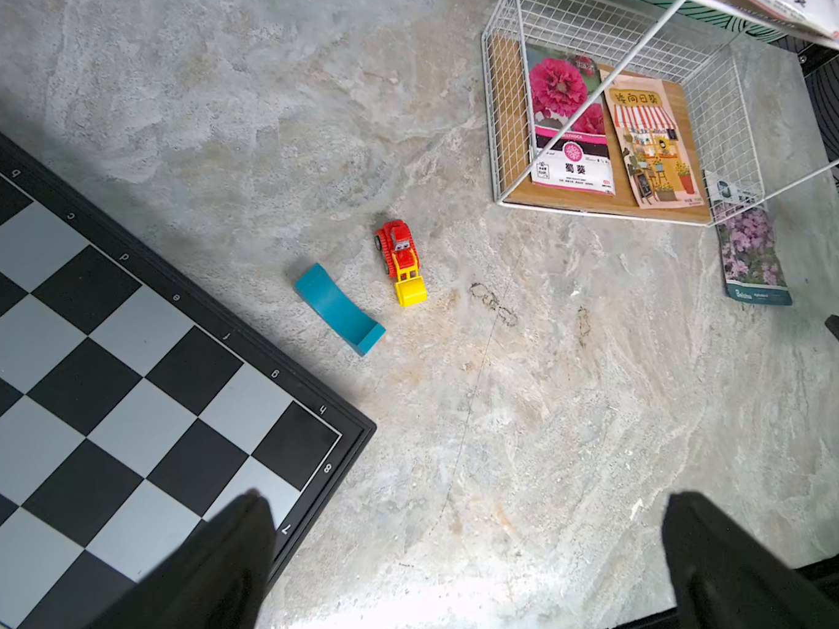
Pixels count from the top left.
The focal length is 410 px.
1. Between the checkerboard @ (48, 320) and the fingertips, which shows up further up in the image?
In the image, the checkerboard @ (48, 320) appears further up.
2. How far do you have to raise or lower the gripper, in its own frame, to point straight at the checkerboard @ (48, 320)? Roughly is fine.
It's 2 inches down.
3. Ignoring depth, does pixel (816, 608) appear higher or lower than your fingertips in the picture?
In the picture, pixel (816, 608) appears lower than the fingertips.
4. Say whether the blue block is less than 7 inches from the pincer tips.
nope
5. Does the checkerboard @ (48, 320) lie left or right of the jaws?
Should be left.
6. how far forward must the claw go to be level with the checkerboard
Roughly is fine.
Estimated 6 inches.
